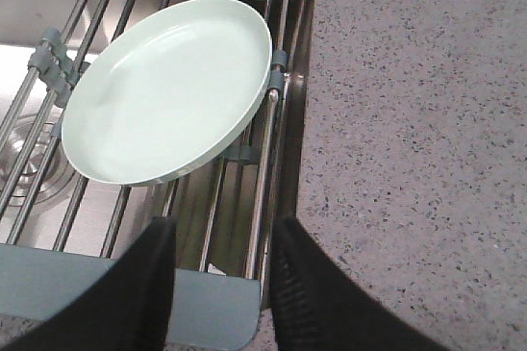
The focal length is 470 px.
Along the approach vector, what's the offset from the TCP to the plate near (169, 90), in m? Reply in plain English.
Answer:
The plate near (169, 90) lies ahead of the gripper tips, along the gripper axis, by 0.267 metres.
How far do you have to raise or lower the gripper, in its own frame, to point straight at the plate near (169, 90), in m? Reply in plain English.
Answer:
The TCP, moving up or down in the gripper's frame to center on the plate near (169, 90), needs to go 0.037 metres down.
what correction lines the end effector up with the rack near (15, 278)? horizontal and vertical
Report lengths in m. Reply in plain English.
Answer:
In the plane perpendicular to the gripper's axis, the tool must move to align with the rack near (15, 278) by 0.107 metres left and 0.090 metres down.
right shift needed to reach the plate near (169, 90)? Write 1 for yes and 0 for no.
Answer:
0
